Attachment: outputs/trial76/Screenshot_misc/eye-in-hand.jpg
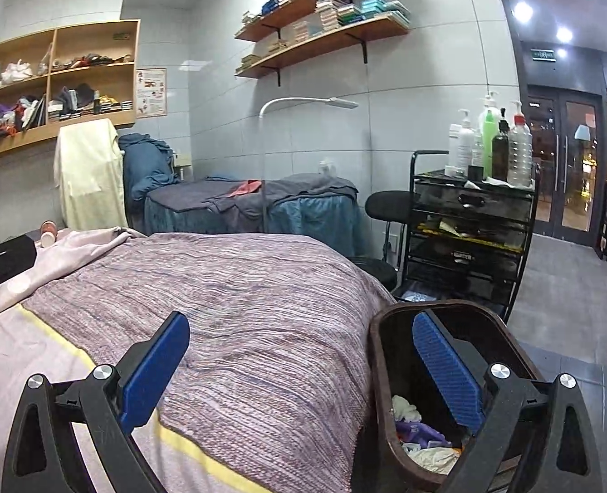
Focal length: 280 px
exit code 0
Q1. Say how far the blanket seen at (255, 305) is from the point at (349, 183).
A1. roughly 1.1 m

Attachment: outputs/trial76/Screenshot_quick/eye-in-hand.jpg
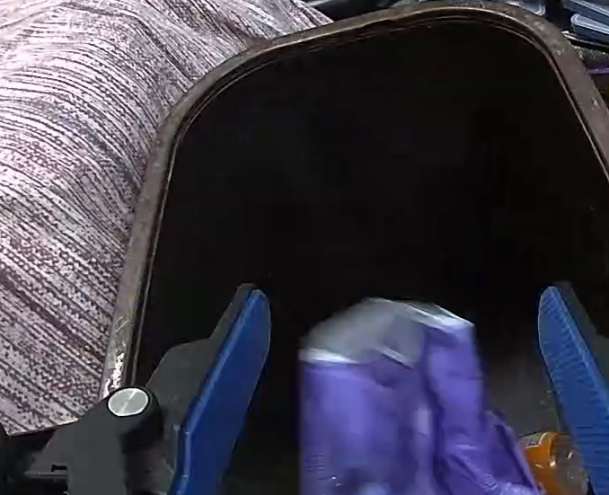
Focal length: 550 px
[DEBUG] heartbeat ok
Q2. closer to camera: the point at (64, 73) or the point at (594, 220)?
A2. The point at (594, 220) is closer to the camera.

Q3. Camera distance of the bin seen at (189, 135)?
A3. 0.3 m.

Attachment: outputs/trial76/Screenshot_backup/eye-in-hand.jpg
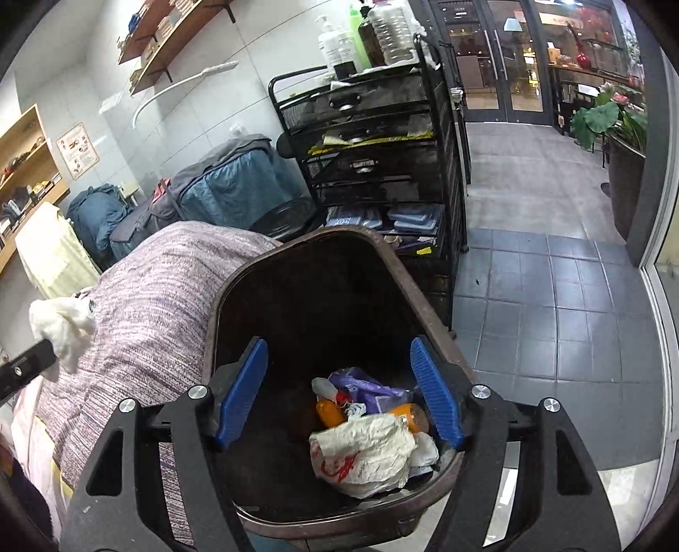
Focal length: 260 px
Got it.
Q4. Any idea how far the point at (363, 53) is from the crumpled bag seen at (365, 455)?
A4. roughly 0.7 m

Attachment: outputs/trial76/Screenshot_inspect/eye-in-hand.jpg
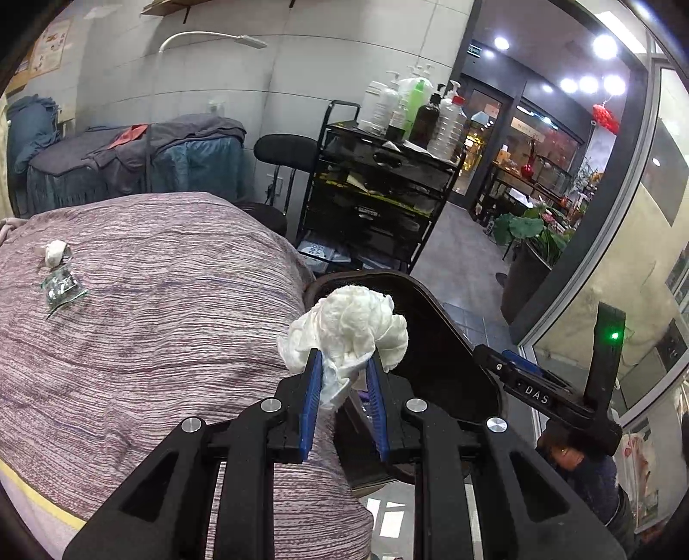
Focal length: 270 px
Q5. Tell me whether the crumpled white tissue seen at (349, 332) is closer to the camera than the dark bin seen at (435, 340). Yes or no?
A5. yes

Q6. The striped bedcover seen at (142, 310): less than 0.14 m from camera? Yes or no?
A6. no

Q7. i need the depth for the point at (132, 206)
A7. It's roughly 0.3 m from the lens.

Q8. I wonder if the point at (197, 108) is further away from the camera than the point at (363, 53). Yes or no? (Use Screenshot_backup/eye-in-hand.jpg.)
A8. yes

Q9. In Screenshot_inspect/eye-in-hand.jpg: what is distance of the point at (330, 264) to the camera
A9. That's 0.7 m.

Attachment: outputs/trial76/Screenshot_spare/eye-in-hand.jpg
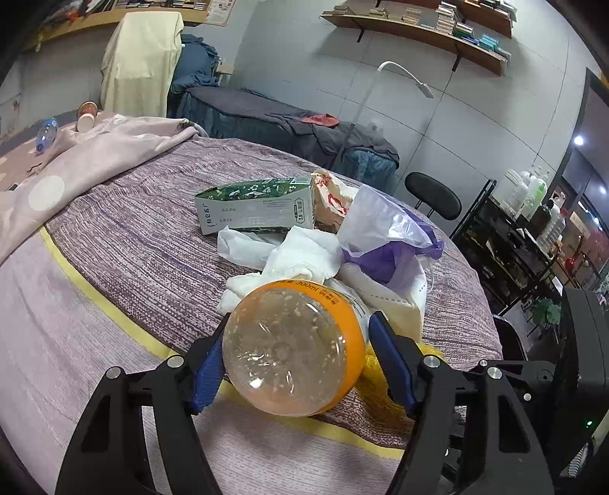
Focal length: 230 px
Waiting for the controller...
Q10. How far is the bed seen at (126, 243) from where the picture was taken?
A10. Estimated at 0.2 m.

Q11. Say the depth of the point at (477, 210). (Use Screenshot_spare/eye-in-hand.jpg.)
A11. 0.6 m.

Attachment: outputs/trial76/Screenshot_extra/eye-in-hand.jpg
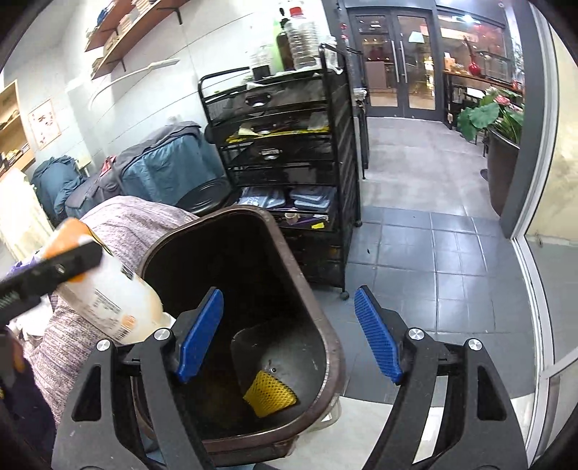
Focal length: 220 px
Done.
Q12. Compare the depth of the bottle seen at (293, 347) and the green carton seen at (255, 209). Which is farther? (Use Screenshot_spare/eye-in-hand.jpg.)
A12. The green carton is more distant.

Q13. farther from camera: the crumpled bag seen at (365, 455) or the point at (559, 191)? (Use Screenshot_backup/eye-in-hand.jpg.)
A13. The more distant is the point at (559, 191).

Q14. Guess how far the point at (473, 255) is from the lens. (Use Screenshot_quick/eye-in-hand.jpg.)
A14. 0.4 m.

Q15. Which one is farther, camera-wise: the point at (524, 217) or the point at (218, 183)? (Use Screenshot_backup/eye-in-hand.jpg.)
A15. The point at (524, 217) is deeper.

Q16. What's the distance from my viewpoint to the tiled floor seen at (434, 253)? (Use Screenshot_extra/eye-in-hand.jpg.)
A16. Depth: 0.9 m.

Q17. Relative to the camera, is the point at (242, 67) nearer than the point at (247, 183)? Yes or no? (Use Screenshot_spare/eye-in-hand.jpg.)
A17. no

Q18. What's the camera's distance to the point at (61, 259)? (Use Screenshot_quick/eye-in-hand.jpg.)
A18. I'd estimate 0.2 m.

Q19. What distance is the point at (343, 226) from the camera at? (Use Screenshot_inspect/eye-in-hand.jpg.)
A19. Roughly 0.7 m.

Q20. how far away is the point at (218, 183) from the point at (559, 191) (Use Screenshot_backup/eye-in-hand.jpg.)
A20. Roughly 2.1 m in a straight line.

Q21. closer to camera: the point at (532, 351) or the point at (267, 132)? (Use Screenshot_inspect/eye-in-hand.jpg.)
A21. The nearer one is the point at (267, 132).

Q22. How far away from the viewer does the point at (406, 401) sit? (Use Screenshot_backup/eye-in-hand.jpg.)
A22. Maybe 0.4 m.

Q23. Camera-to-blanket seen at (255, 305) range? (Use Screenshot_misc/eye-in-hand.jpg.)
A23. It's about 0.3 m away.

